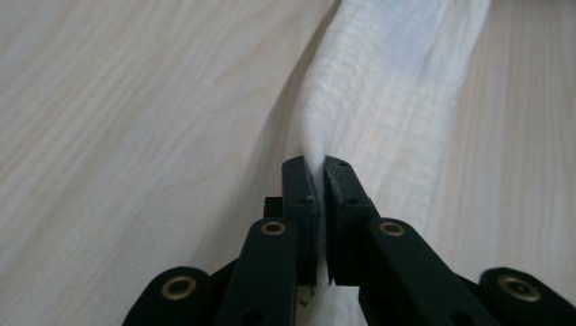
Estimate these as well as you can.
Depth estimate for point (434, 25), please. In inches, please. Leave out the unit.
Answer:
7.1
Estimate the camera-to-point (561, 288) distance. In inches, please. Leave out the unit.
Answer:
5.3
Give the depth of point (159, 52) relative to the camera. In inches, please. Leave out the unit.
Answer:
5.9
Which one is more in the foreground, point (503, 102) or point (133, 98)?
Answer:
point (133, 98)
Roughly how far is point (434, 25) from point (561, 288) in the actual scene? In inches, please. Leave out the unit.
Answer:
6.0
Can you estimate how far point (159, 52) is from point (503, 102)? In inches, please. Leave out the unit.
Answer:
7.6
